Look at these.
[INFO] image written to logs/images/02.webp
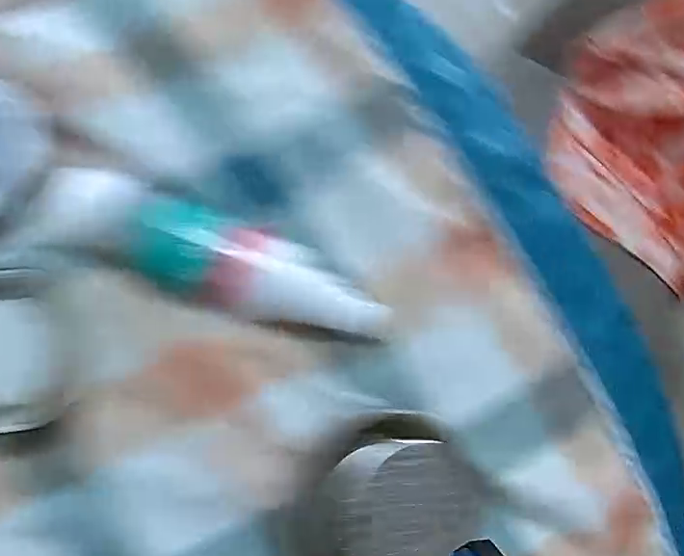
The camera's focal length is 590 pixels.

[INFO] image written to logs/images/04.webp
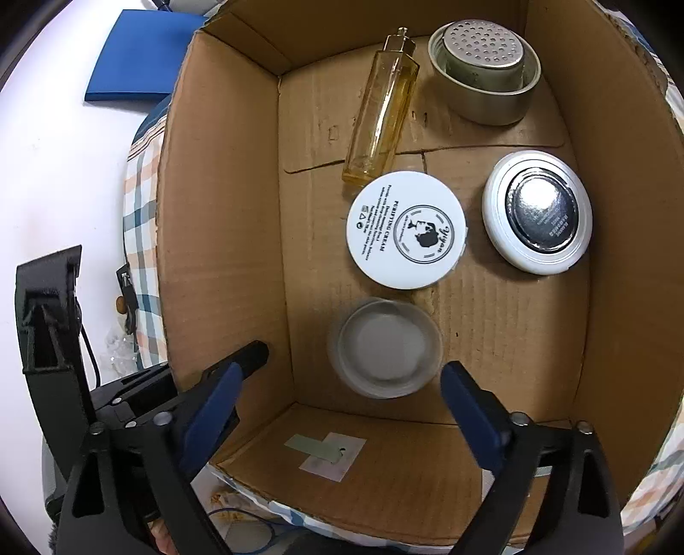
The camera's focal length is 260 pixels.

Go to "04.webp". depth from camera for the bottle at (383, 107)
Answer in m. The depth is 0.152 m.
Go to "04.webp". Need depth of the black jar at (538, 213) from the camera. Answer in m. It's 0.117 m away.
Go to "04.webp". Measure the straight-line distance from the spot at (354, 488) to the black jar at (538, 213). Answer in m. Close to 0.200 m.
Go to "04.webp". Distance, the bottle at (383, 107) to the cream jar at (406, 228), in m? About 0.095 m.
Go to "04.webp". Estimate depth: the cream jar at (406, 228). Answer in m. 0.144 m.
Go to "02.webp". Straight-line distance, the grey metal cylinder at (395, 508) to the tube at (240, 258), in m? About 0.109 m.
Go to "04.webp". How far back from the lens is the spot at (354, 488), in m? Roughly 0.128 m from the viewpoint.
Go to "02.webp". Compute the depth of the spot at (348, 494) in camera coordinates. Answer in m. I'd say 0.196 m.
